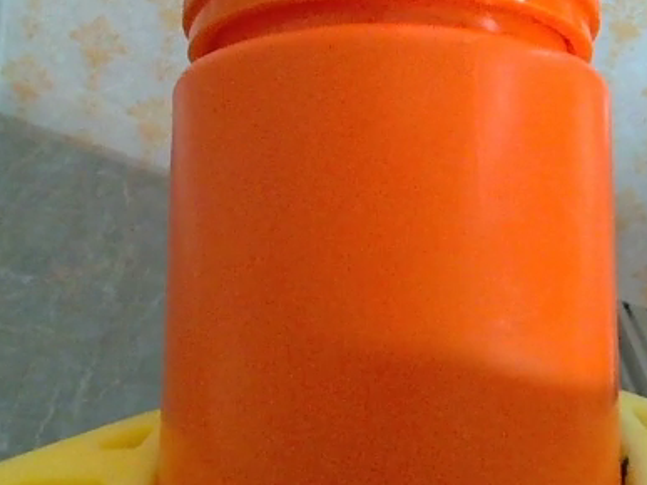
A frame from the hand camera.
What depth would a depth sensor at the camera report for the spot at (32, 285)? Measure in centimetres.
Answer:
46.7 cm
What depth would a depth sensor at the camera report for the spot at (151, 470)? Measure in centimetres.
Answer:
7.3 cm
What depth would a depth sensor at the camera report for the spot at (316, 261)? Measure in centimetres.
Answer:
5.7 cm
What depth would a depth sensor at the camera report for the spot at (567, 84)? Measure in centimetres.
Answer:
6.0 cm
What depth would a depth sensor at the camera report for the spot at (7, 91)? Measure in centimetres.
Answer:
72.5 cm
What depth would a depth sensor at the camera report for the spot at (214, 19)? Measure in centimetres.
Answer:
6.6 cm
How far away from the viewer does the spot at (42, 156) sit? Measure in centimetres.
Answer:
63.8 cm
